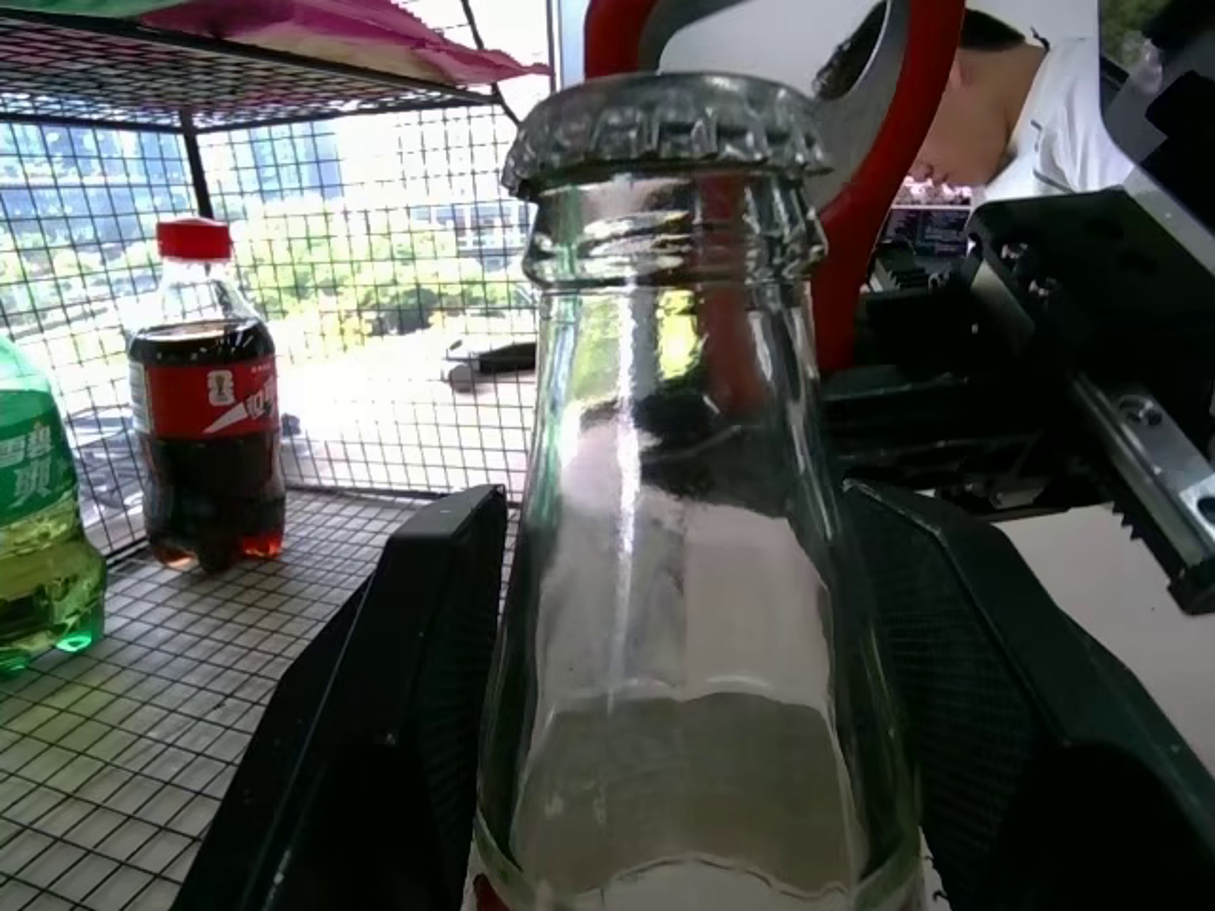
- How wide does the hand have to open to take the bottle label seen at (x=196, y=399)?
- 0.033 m
